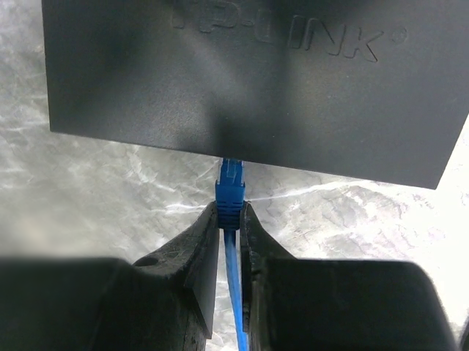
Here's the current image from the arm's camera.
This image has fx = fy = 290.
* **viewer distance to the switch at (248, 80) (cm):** 10
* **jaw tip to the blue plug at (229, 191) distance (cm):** 2
